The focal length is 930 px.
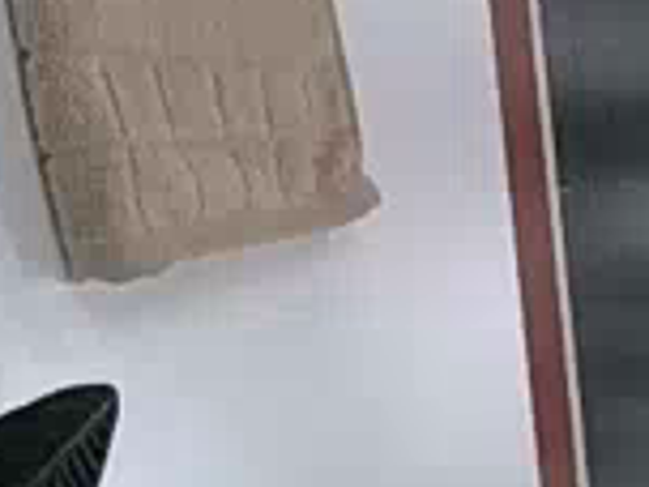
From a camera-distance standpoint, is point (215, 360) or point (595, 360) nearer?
point (215, 360)

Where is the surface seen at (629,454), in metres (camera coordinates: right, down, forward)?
(1.229, 0.853, 3.669)

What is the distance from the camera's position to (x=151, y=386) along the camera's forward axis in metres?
0.329

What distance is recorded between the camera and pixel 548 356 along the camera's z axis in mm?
2940

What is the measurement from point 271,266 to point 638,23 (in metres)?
4.444

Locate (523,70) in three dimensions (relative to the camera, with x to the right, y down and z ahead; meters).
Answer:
(0.641, -0.557, 2.908)

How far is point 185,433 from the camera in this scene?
0.341m

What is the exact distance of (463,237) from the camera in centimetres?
53.3

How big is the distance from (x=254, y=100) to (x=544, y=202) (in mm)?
2712

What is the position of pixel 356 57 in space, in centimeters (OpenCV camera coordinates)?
(1.6, -9.0, 44.5)

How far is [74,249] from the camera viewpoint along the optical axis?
11.42 inches

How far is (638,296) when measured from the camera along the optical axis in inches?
156.79

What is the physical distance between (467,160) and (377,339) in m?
0.144

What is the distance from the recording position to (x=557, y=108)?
10.711 ft

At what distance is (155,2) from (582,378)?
3171 millimetres

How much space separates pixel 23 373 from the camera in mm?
285

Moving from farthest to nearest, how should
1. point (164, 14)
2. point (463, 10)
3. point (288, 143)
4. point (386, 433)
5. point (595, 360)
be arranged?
point (595, 360)
point (463, 10)
point (386, 433)
point (288, 143)
point (164, 14)

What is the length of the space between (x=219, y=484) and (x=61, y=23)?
173 mm

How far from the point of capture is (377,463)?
0.446 meters

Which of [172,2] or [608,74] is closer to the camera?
[172,2]

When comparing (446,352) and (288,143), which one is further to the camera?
(446,352)

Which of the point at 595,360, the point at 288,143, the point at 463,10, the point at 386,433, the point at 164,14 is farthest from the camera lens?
the point at 595,360

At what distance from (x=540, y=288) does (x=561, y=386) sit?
34.7cm
